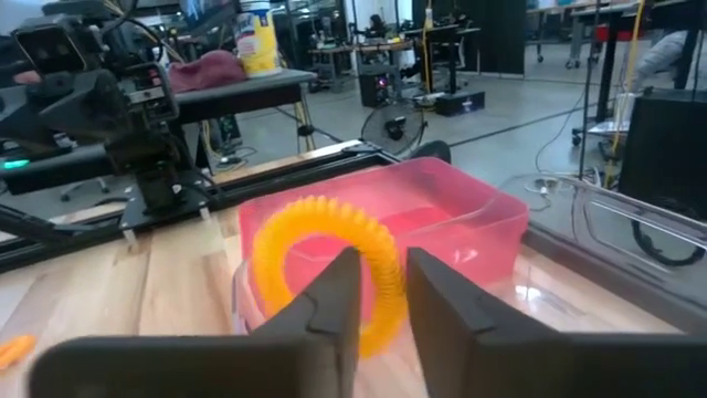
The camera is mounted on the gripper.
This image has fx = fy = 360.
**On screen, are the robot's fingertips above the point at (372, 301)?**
Yes.

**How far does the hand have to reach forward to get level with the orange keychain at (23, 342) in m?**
About 0.174 m along the axis.

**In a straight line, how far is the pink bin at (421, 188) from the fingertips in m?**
It's 0.383 m.

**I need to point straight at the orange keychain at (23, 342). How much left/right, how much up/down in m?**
Needs 0.323 m left and 0.189 m down to point at the orange keychain at (23, 342).

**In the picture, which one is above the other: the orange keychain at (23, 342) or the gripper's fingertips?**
The gripper's fingertips appear above the orange keychain at (23, 342) in the picture.

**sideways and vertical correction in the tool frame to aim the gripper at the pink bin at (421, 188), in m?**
The alignment correction needed for the pink bin at (421, 188) in the gripper frame is 0.083 m right and 0.097 m down.

